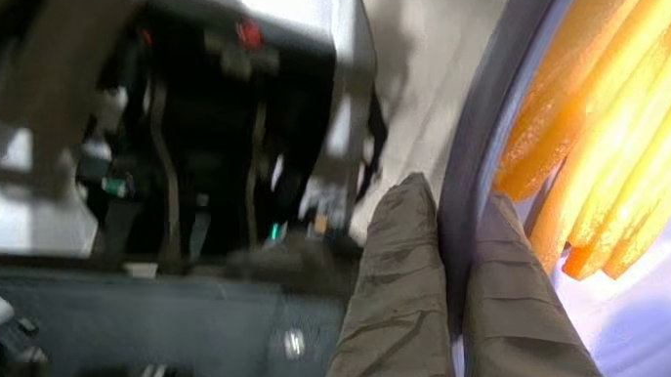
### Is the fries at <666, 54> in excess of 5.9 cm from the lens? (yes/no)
Yes

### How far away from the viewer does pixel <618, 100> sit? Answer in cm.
Around 14.4 cm

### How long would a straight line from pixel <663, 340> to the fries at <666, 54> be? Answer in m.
Around 0.109 m

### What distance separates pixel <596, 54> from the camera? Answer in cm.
Around 13.4 cm

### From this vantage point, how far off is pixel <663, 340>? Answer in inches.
Around 8.1 in

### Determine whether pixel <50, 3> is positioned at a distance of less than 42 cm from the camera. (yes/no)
No

